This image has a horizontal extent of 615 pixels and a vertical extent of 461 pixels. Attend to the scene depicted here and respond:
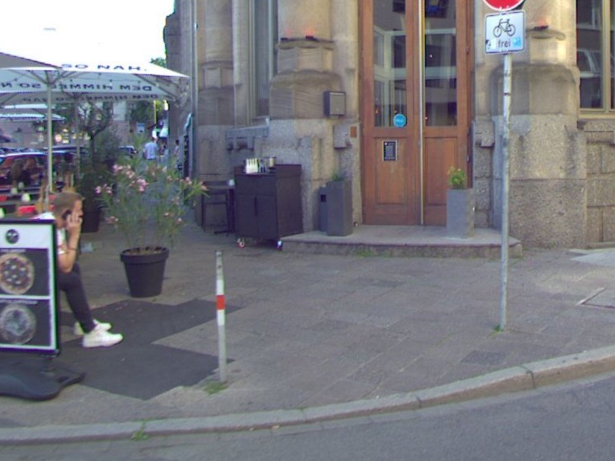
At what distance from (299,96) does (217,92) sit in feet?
11.1

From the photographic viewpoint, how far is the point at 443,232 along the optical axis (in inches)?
400

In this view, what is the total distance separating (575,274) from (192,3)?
8.62 m

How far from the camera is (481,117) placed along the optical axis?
10.6 m

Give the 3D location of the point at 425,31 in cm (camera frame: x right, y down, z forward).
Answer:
(169, -275, 1099)

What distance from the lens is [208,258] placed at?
396 inches

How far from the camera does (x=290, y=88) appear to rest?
36.3 feet

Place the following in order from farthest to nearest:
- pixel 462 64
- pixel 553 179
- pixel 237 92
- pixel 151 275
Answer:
pixel 237 92 → pixel 462 64 → pixel 553 179 → pixel 151 275

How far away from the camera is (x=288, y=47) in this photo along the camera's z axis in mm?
11230

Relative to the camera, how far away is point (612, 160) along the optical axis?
10.9m

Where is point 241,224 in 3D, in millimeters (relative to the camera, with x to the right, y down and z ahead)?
(-899, -80, 11096)

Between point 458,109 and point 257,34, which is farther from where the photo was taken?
point 257,34

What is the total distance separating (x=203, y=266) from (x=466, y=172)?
11.5 ft

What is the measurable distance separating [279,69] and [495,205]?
3.61 meters

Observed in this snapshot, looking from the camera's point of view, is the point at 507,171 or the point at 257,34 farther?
the point at 257,34

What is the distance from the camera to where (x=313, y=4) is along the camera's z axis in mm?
11091

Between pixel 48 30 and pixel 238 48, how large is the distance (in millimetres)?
3478

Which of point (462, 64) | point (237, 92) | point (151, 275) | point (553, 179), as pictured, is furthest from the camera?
point (237, 92)

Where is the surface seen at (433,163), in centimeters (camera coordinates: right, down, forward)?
(180, -92, 1110)

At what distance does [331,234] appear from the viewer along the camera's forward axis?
411 inches

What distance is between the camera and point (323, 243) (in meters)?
10.2

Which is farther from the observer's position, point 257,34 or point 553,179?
point 257,34

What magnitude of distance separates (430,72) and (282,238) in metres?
4.30
